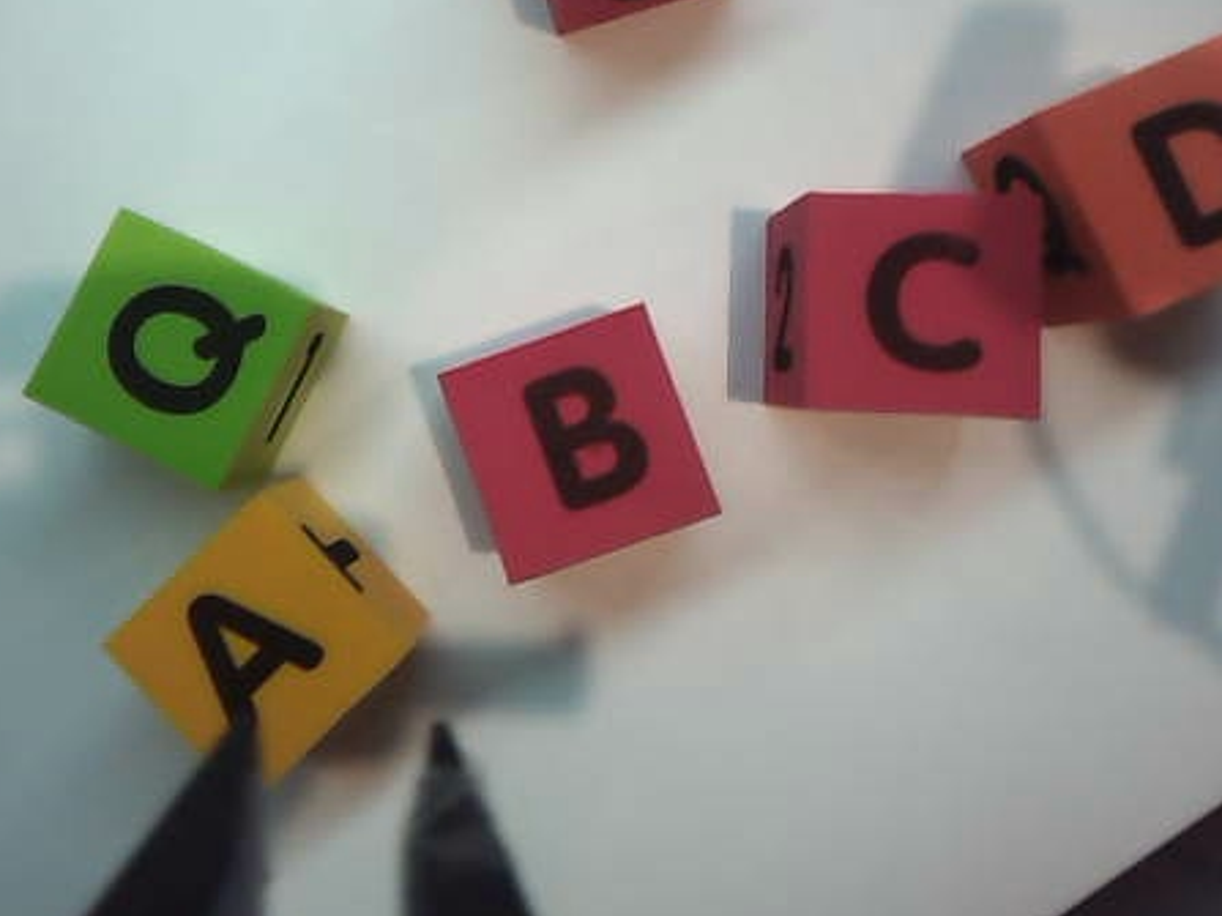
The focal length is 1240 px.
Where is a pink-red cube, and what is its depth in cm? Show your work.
Location: (903, 296)
Endpoints: (769, 304), (1040, 304)
Apparent size = 1040 - 769 = 271 px
Physical size: about 6.0 cm
Distance = focal length * physical size / apparent size = 1240 * 6.0 / 271 = 27.5 cm
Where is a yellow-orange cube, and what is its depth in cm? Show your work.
Location: (277, 627)
Endpoints: (196, 556), (346, 712)
Apparent size = sqrt((346 - 196)^2 + (712 - 556)^2) = 216 px
Physical size: about 4.8 cm
Distance = focal length * physical size / apparent size = 1240 * 4.8 / 216 = 27.6 cm
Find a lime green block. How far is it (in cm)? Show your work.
Location: (184, 354)
Endpoints: (139, 445), (232, 260)
Apparent size = sqrt((232 - 139)^2 + (445 - 260)^2) = 207 px
Physical size: about 4.7 cm
Distance = focal length * physical size / apparent size = 1240 * 4.7 / 207 = 28.2 cm
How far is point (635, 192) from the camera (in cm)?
33.0
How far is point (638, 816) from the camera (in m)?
0.317
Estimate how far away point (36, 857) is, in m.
0.327
